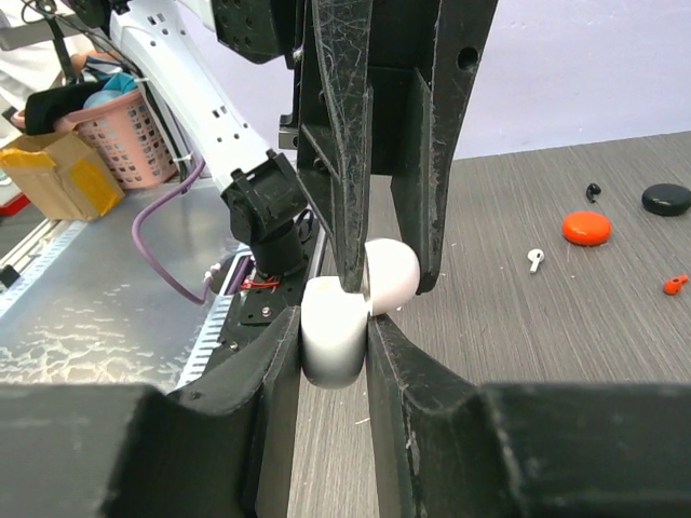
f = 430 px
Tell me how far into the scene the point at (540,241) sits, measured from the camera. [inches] roughly 20 inches
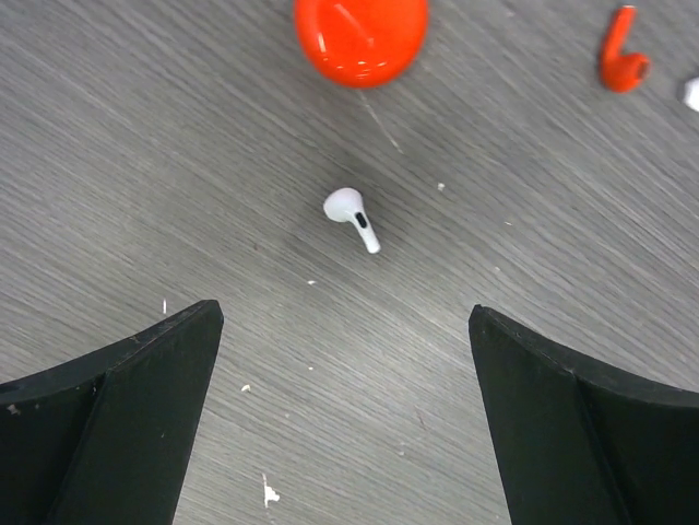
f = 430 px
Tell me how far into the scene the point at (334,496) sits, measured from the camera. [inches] roughly 9 inches
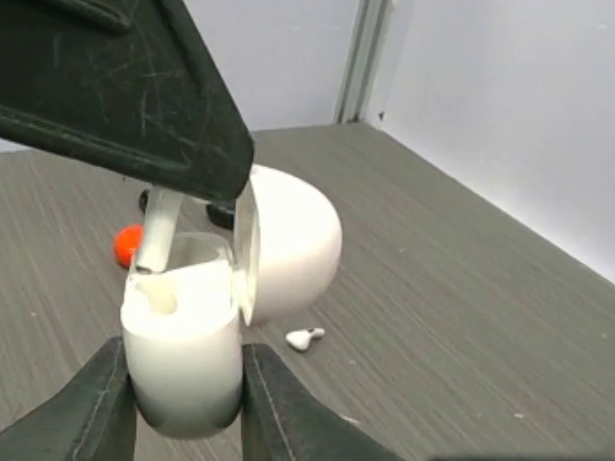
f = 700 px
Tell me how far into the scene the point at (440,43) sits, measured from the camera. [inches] roughly 33 inches
